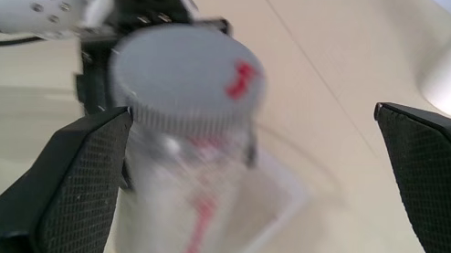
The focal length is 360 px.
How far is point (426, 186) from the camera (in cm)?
7.9
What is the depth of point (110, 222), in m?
0.09
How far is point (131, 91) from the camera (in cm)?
10.5
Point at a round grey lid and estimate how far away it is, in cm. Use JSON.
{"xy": [190, 82], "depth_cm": 11.1}
